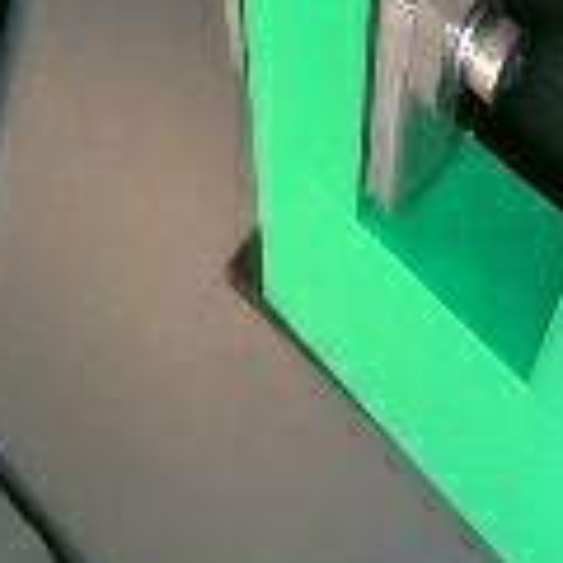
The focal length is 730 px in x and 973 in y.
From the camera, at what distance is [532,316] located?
0.131 metres

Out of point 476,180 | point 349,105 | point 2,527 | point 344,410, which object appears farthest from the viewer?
point 2,527

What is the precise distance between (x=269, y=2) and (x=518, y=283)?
0.060 m

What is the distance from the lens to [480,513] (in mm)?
163

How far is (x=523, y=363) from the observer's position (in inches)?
5.07

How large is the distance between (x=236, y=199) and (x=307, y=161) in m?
0.109

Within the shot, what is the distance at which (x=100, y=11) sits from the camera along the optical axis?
27.3 centimetres

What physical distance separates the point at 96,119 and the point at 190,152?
0.151 ft

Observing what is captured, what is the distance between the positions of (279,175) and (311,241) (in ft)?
0.043

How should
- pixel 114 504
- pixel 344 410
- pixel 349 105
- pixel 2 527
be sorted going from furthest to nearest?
pixel 2 527, pixel 114 504, pixel 344 410, pixel 349 105

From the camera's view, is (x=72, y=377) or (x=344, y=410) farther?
(x=72, y=377)

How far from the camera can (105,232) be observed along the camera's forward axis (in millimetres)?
286

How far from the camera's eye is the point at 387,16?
0.109m

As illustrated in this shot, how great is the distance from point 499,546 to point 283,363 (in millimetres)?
101

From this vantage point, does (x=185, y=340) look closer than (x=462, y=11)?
No

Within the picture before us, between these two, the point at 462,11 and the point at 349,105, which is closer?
the point at 462,11

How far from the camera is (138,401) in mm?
288

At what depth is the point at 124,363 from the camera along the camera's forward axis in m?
0.289

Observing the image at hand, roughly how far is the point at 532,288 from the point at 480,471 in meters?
0.035

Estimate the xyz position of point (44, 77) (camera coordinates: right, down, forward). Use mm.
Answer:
(-95, -62, 293)

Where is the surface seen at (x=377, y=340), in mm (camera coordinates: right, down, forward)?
(21, 9, 159)

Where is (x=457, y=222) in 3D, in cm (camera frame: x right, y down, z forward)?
(3.4, -0.9, 14.2)

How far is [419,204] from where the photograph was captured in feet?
0.472
